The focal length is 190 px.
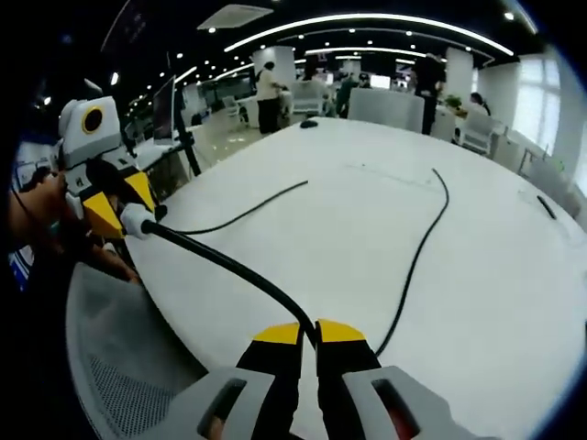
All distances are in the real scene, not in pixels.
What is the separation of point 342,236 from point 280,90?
3.629 meters

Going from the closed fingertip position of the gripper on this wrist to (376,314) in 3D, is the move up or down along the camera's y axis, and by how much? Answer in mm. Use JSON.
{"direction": "down", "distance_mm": 57}

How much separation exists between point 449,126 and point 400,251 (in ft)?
10.648

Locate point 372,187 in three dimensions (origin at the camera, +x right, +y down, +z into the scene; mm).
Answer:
(175, -99, 454)

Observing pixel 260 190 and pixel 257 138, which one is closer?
pixel 260 190

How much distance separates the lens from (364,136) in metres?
0.764

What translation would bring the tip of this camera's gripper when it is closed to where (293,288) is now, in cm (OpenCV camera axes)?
(-1.6, 2.8, 15.2)

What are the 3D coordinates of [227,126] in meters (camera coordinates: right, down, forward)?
(-1.880, -2.511, 4.127)

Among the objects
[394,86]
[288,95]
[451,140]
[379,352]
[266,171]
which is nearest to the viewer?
[379,352]

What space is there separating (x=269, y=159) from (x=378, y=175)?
368 mm

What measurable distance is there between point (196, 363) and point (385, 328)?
27.4 cm

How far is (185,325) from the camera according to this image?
233 millimetres

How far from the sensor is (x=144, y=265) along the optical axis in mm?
329

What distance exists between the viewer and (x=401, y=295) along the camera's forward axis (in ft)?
0.807

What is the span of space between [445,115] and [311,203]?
322.2 centimetres

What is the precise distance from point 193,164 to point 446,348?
0.970 meters

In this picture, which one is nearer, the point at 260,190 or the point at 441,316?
the point at 441,316

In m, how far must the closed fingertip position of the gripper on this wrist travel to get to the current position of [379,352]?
0.146

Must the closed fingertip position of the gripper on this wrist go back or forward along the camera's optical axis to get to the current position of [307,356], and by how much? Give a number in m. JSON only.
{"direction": "forward", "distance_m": 0.076}

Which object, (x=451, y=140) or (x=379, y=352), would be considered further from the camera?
(x=451, y=140)

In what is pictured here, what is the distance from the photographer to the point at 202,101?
4160 millimetres

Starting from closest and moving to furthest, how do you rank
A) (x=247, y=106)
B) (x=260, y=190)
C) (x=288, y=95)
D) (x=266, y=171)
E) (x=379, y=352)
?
(x=379, y=352)
(x=260, y=190)
(x=266, y=171)
(x=288, y=95)
(x=247, y=106)

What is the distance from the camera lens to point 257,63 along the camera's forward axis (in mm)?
3986

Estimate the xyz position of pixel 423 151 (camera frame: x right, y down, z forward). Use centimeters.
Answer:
(48.5, -30.4, 62.8)

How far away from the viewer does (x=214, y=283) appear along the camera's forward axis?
29.2 centimetres

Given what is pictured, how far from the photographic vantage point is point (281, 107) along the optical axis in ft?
10.629

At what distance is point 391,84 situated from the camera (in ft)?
7.962
